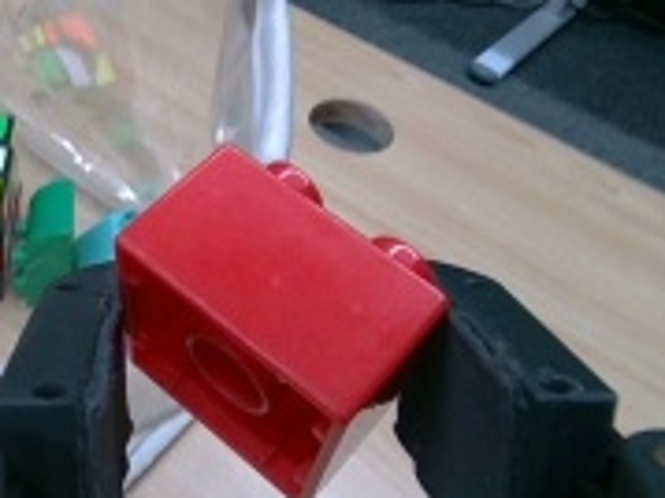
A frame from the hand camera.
Depth estimate for the spot at column 313, row 280, please. Give it in centimetres. Roughly is fine. Number only. 9
At what distance from the camera does the spot at column 146, row 165 appear in centimetres? Roughly is fine. Number only. 40
Does the camera see the spot at column 644, row 57 at a greater distance than the spot at column 362, row 131? Yes or no? Yes
From where the camera is, is the spot at column 588, row 113 the more distant one compared to the spot at column 362, row 50? Yes or no? Yes
In this image, is the spot at column 325, row 340 over 10 centimetres away from the camera? Yes or no? No
